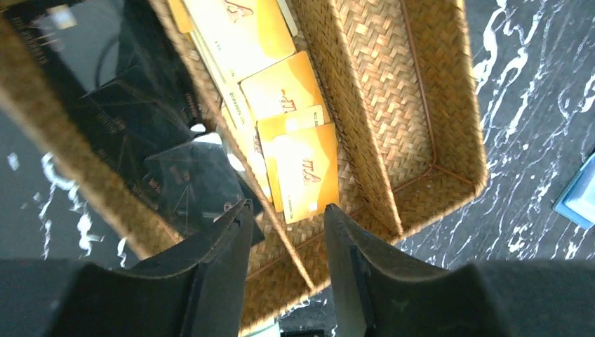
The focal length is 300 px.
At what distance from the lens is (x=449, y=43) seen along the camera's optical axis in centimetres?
21.2

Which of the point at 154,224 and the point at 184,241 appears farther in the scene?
the point at 154,224

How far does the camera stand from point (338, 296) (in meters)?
0.12

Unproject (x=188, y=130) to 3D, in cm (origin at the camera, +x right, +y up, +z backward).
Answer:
(-7.4, 2.9, -21.7)

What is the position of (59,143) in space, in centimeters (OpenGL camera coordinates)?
(-12.2, 1.5, -15.8)

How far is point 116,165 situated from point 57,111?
0.153 feet

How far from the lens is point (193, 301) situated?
66 mm

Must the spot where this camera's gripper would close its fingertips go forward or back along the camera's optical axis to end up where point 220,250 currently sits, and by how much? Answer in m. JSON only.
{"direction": "back", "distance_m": 0.060}

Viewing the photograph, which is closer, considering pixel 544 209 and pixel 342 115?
pixel 342 115

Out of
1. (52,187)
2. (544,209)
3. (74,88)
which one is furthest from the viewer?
(544,209)

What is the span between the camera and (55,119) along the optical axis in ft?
0.54

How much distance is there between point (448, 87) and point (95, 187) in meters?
0.25

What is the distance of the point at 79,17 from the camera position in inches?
6.77

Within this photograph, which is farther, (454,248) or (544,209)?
(544,209)

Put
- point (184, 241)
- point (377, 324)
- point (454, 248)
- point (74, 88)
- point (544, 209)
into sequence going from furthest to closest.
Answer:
point (544, 209) → point (454, 248) → point (74, 88) → point (184, 241) → point (377, 324)

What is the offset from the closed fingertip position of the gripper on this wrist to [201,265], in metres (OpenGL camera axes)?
(-0.020, -0.005, 0.076)

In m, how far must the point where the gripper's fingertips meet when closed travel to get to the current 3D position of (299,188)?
0.11

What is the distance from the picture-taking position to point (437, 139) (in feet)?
0.93

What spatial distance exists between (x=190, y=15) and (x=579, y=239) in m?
0.59

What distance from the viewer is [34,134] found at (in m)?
0.15

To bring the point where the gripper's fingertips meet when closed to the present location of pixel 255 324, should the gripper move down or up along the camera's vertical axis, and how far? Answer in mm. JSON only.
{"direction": "down", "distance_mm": 100}

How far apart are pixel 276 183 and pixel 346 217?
13.6 cm

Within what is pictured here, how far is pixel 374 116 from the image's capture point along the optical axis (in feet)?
0.87

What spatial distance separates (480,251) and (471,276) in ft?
1.38

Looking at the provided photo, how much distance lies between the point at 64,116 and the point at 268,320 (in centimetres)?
19.6

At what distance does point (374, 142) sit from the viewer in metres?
0.20

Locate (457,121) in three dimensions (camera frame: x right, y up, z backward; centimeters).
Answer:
(13.5, 4.0, -24.5)
